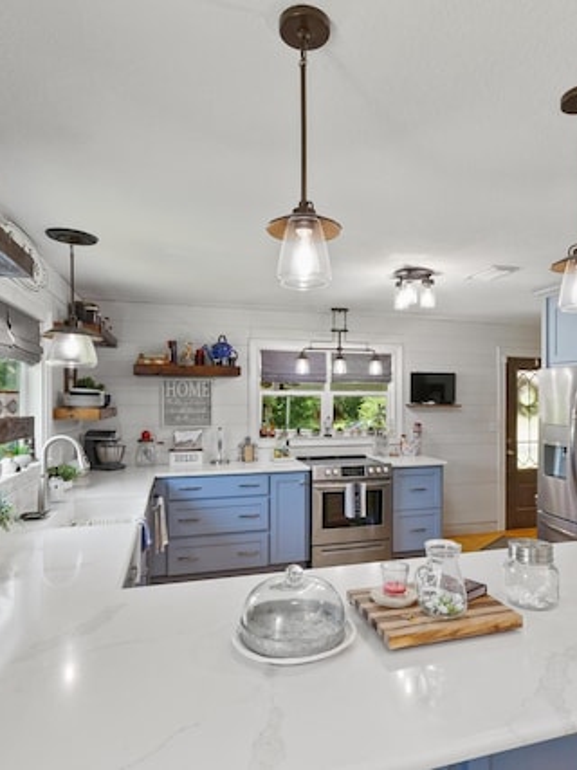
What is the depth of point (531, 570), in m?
1.427
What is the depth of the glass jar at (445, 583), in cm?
128.2
